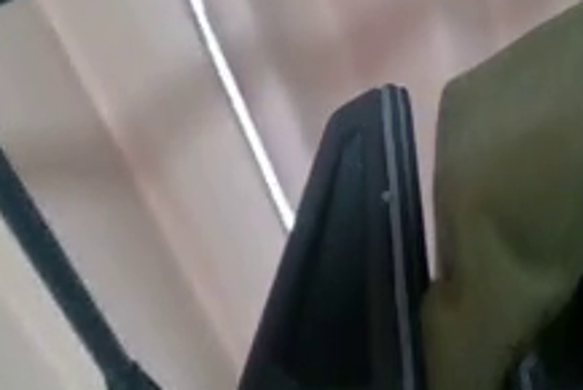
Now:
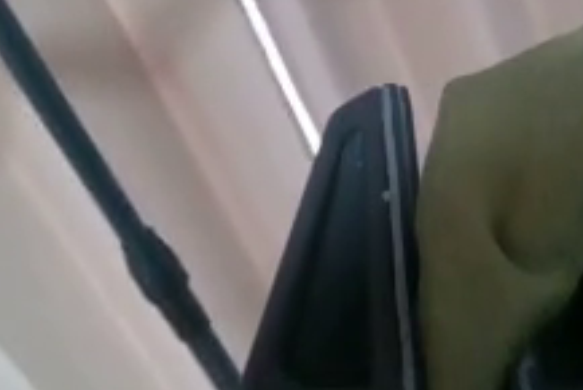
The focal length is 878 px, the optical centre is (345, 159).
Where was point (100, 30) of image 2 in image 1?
[84, 133]
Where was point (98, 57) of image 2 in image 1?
[78, 160]
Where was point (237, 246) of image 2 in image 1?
[215, 350]
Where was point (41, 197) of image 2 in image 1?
[13, 300]
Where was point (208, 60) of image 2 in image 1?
[193, 166]
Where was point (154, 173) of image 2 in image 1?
[132, 278]
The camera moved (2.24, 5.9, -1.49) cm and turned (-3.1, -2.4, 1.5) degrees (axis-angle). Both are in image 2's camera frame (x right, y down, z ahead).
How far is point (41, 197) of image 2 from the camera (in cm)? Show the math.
Match in image 1: (13, 300)
Lens distortion: small
With the camera's turn undone = (13, 300) rotated by (3.1, 2.4, -1.5) degrees = (60, 258)
Disparity in y = 258 - 197 = 61 px
Pixels from centre = 258 - 159 = 99 px
Depth = (focal length * move down - pixels from centre * move ahead) / disparity = (878 * 5.9 - 99 * (-1.49)) / 61 = (5180.2 - (-147.51)) / 61 = 5327.71 / 61 = 87.3 cm
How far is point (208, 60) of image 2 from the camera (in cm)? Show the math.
Match in image 1: (193, 166)
Lens distortion: small
With the camera's turn undone = (193, 166) rotated by (3.1, 2.4, -1.5) degrees = (230, 122)
Disparity in y = 122 - 60 = 62 px
Pixels from centre = 122 - 159 = -37 px
Depth = (focal length * move down - pixels from centre * move ahead) / disparity = (878 * 5.9 - (-37) * (-1.49)) / 62 = (5180.2 - 55.13) / 62 = 5125.07 / 62 = 82.7 cm
